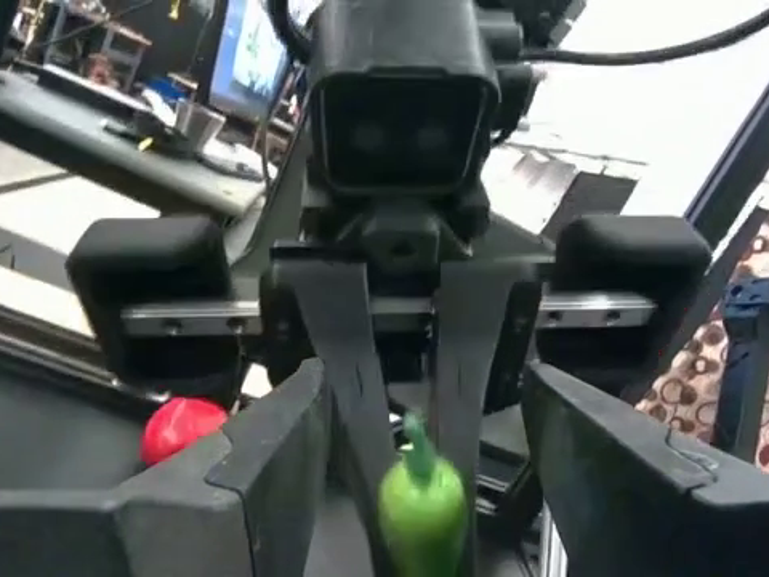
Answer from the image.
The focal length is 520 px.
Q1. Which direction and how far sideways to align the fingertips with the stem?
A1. left: 3 mm

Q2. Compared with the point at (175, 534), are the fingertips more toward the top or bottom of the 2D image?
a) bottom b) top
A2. b

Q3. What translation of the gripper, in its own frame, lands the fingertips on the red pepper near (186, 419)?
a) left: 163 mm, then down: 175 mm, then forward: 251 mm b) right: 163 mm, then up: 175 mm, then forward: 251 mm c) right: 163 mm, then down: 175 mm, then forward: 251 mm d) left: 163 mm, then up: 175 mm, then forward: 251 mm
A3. a

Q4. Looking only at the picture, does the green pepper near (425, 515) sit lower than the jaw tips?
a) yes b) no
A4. a

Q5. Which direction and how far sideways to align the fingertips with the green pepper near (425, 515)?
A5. left: 2 mm

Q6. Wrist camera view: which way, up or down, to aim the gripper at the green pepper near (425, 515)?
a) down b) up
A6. a

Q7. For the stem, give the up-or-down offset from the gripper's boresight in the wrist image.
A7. down: 6 mm

